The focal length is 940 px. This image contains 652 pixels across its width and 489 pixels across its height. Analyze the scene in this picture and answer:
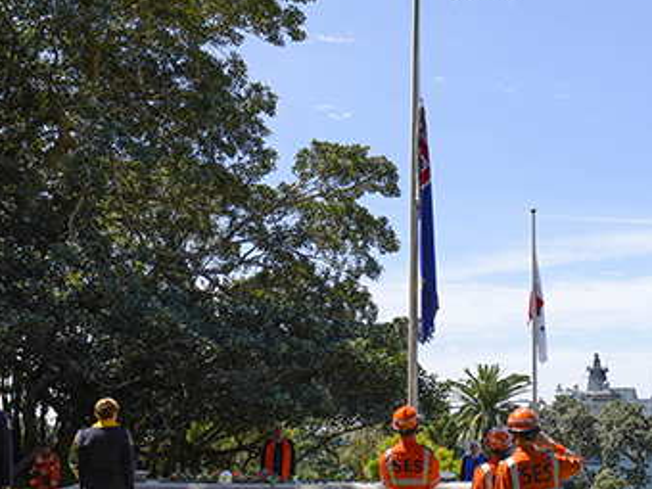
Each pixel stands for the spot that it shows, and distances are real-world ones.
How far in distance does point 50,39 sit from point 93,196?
11.4 ft

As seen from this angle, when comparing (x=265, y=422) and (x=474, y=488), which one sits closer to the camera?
(x=474, y=488)

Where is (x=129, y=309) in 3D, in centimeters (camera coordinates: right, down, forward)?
(-385, 131, 1911)

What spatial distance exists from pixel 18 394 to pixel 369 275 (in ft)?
29.9

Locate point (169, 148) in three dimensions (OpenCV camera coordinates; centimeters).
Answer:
(-347, -214, 2181)

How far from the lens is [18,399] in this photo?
79.3 ft

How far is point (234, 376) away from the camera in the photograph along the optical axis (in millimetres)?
19771

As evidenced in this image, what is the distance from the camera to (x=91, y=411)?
904 inches

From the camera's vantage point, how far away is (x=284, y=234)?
76.9 feet

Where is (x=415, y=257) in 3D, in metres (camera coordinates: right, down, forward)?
(1.30, 0.20, 13.50)

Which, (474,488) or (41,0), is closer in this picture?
(474,488)

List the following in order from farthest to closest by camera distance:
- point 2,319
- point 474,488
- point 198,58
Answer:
point 198,58
point 2,319
point 474,488

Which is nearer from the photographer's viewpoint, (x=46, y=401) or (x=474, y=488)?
(x=474, y=488)

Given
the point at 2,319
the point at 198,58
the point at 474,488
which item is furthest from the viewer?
the point at 198,58

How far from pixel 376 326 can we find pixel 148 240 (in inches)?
230

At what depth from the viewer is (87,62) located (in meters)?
21.4

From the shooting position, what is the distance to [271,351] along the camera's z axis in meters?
20.1

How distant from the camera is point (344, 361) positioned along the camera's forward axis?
822 inches

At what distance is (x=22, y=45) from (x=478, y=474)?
641 inches

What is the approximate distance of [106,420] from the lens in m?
9.70

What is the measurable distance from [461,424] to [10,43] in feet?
102

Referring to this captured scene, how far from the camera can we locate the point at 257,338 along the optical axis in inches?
786

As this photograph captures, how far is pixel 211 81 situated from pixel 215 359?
6399mm
